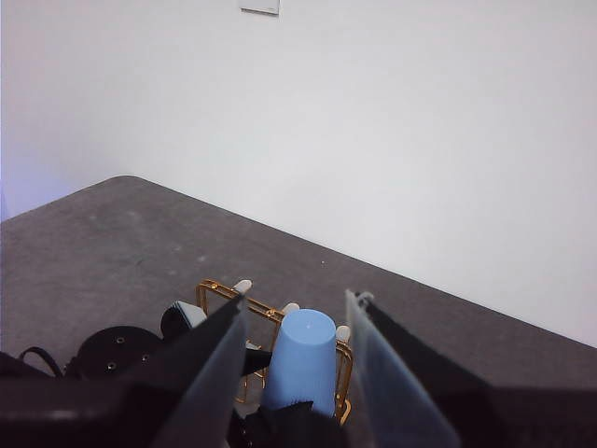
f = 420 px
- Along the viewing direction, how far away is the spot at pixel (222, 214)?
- The depth is 102.5 cm.
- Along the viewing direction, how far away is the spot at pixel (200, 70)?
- The depth is 88.5 cm.
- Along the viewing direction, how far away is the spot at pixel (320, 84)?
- The depth is 79.3 cm.
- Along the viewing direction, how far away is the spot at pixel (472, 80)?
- The depth is 68.3 cm.
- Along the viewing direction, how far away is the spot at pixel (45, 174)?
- The depth is 124.3 cm.
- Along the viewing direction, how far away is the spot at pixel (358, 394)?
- The depth is 64.7 cm.
